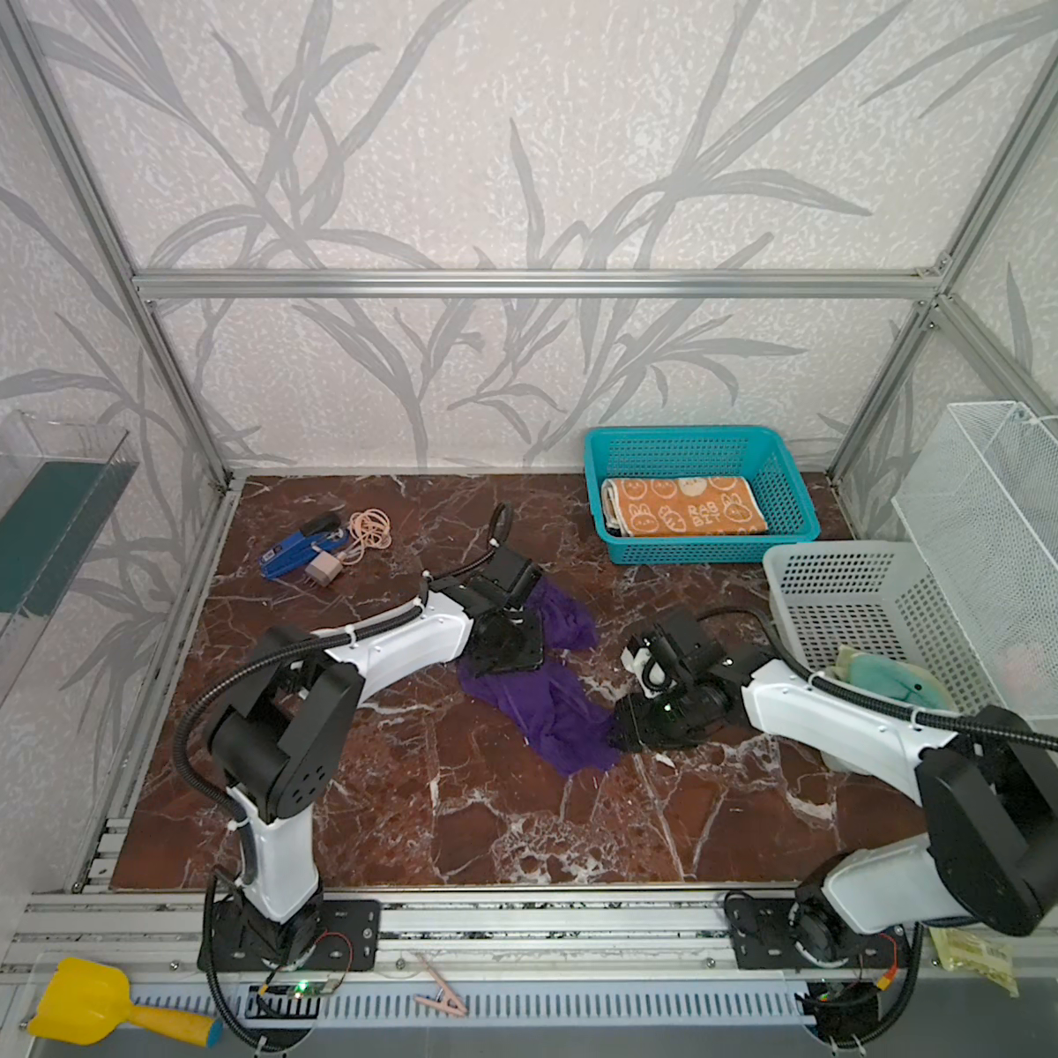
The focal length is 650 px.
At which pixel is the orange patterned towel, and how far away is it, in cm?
(637, 506), 114.0 cm
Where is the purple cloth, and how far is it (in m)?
(552, 708), 0.902 m
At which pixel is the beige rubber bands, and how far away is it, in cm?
(369, 528), 114.7 cm
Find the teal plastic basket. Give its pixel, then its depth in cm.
(758, 454), 119.5 cm
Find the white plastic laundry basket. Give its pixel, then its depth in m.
(811, 601), 1.064 m
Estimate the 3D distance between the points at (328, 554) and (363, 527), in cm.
8.0
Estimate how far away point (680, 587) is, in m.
1.087
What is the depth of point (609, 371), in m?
1.130
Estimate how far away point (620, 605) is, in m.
1.063
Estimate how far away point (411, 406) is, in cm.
117.6
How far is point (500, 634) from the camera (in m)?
0.738
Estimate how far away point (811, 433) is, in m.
1.235
